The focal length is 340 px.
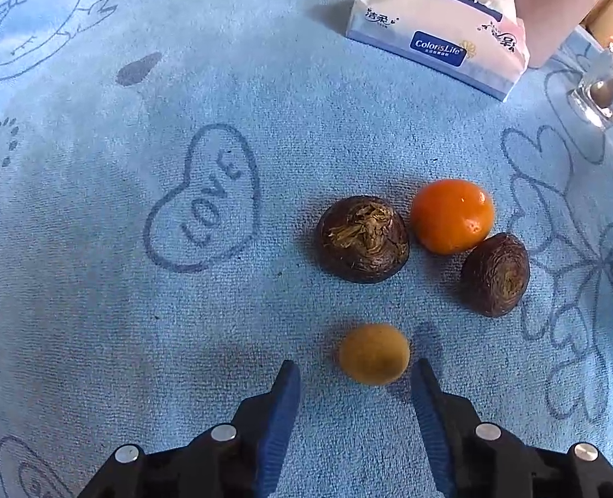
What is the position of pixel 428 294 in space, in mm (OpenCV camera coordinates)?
(58, 21, 151)

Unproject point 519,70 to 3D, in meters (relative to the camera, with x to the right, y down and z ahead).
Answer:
(0.138, -0.128, 0.173)

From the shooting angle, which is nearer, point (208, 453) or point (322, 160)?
point (208, 453)

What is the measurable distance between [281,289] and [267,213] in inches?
1.47

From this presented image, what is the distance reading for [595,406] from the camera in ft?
0.43

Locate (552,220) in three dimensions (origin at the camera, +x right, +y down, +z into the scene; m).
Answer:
(0.153, -0.022, 0.171)

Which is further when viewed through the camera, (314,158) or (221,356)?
(314,158)

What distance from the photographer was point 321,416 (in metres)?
0.13

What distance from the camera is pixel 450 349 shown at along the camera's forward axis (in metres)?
0.14

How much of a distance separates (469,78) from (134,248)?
23.3 centimetres

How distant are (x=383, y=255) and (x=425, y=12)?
0.563 ft

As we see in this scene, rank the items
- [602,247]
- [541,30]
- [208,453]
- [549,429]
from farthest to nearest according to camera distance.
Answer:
[541,30] → [602,247] → [549,429] → [208,453]

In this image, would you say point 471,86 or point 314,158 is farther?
point 471,86

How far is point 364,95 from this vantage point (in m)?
0.19

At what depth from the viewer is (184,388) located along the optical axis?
0.13m

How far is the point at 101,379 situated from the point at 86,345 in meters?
0.02

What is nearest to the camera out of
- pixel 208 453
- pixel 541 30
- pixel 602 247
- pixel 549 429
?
pixel 208 453

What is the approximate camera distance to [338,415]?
0.13m

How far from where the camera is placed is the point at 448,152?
18.0cm

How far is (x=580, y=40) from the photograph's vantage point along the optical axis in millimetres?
259

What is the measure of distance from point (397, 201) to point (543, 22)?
0.24m

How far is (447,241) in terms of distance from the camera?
0.454 ft

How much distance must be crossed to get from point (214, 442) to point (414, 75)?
0.23 metres
